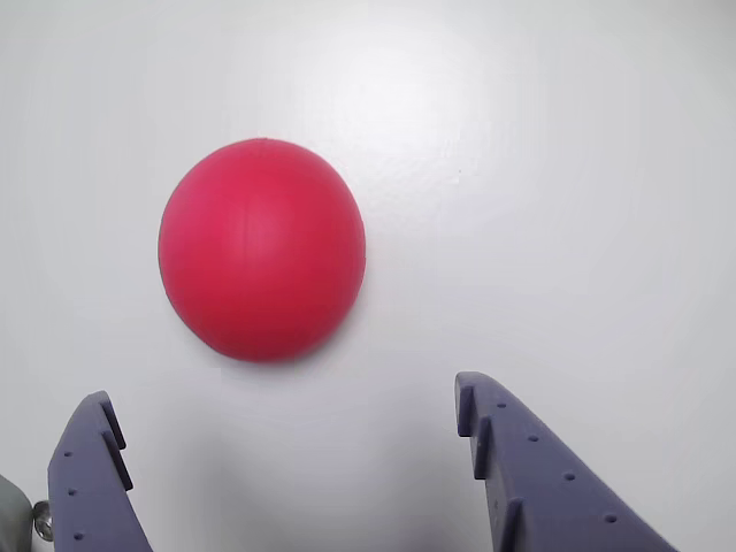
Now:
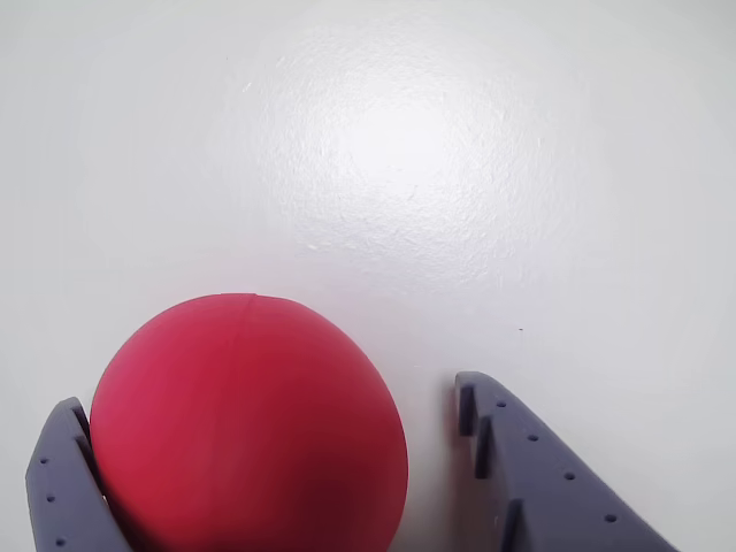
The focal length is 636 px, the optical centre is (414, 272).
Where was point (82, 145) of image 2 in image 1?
[166, 79]
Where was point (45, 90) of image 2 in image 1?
[133, 41]
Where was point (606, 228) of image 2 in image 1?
[536, 131]
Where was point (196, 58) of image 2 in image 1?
[251, 19]
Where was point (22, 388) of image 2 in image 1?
[110, 257]
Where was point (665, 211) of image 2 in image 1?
[579, 120]
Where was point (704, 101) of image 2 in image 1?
[614, 46]
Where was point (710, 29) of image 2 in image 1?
out of view
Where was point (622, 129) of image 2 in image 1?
[548, 65]
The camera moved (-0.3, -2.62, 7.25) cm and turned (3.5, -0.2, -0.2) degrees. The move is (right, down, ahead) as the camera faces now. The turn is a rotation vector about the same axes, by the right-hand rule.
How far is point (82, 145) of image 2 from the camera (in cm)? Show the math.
Same point in image 1: (166, 79)
Lens distortion: too large to triangulate
Depth by eye: about 14.9 cm
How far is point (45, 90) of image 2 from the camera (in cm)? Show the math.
Same point in image 1: (133, 41)
Lens distortion: too large to triangulate
Depth by eye: about 15.0 cm
